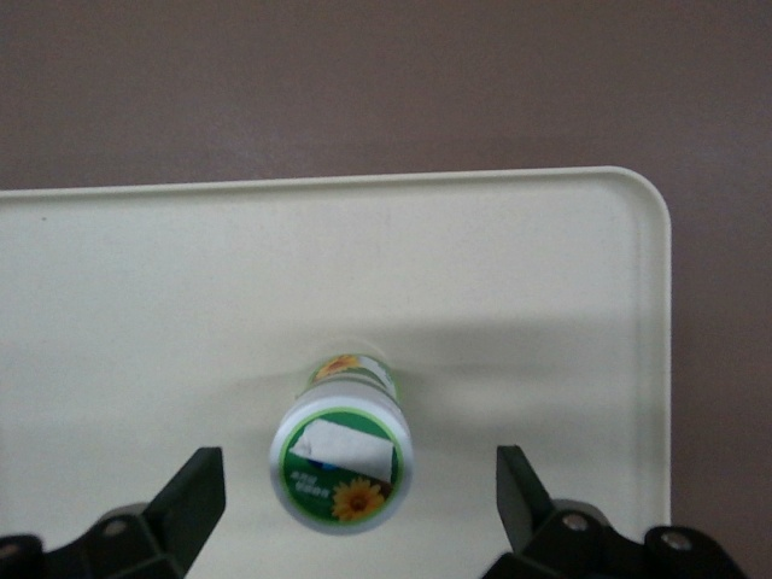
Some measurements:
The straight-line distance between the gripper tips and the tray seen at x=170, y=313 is 6.0 in.
